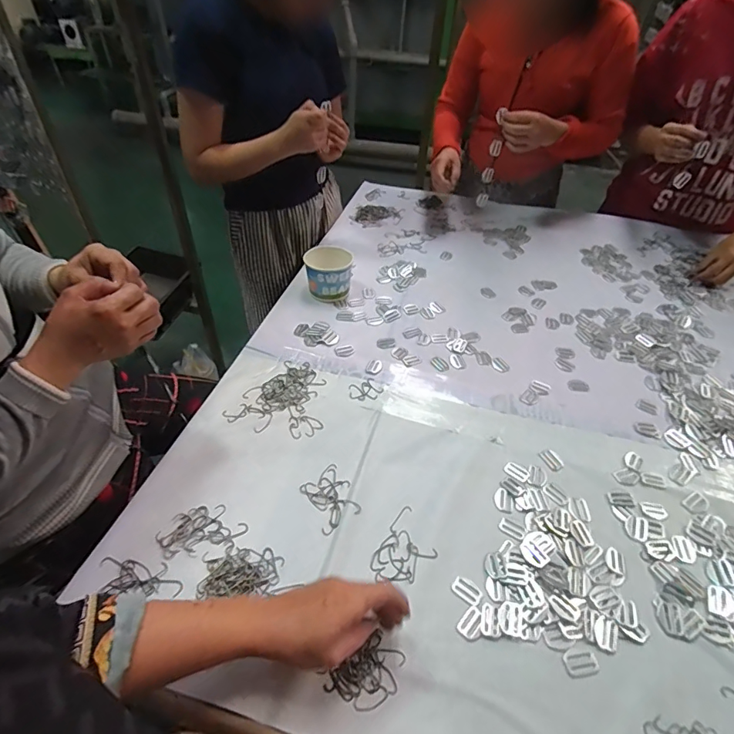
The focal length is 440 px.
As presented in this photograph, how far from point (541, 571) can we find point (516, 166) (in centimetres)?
100.8

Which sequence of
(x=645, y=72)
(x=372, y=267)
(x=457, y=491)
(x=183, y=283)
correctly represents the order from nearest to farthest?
1. (x=457, y=491)
2. (x=372, y=267)
3. (x=645, y=72)
4. (x=183, y=283)

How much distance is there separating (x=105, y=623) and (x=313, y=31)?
103.6 centimetres

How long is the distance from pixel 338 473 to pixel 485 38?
1.071 m

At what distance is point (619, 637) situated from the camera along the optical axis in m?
0.467

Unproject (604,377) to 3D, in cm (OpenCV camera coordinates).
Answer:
(40.6, 1.8, 76.0)

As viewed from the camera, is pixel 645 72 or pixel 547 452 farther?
pixel 645 72

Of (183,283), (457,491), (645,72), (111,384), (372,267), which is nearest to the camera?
(457,491)

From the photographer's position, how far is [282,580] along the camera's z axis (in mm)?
495

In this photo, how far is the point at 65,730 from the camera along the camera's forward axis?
0.213 metres

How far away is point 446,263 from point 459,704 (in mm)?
816

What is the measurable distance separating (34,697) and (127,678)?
6.23 inches

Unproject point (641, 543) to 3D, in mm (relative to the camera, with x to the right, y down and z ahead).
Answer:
(335, 216, 543)

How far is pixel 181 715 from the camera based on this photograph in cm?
40.7

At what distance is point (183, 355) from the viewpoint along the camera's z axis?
1.659m

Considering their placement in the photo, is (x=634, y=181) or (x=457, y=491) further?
(x=634, y=181)

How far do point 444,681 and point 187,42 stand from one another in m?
1.105

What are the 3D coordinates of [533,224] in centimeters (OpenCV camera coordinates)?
(44.1, -37.8, 117.9)

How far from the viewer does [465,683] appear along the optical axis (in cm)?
43.6

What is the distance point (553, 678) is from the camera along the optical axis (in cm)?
44.1

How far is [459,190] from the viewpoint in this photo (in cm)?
129.2

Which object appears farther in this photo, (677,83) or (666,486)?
(677,83)

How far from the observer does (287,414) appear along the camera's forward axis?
67.0cm
